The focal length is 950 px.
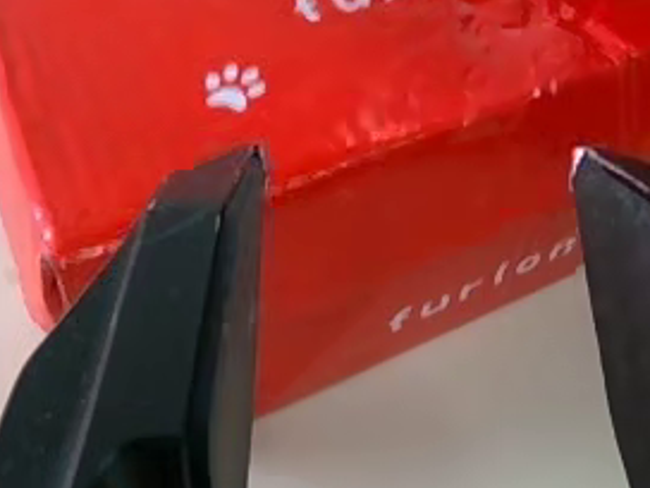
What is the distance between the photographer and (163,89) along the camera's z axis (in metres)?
0.155

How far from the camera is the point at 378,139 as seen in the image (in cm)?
14.6

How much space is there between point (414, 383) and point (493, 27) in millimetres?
74

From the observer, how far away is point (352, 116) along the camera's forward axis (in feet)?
0.489

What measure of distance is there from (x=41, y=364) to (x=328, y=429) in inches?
4.85

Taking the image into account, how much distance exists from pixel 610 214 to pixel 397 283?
86mm

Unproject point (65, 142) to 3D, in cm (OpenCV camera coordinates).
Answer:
(-4.0, -1.6, 14.8)

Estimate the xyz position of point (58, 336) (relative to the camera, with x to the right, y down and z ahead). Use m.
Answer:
(-0.020, 0.007, 0.073)

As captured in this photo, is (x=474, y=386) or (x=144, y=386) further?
(x=474, y=386)

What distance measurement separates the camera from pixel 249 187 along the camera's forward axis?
93mm

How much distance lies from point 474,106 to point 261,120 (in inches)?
1.35

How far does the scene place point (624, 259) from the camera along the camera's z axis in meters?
0.089

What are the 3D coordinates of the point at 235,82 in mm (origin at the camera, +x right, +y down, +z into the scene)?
(-15, -27, 156)

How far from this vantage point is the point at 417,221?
16.3 cm

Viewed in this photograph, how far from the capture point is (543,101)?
0.498ft

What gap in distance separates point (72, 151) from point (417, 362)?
85 millimetres

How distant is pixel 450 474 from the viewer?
18.2 cm

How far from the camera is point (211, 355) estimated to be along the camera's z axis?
0.068m
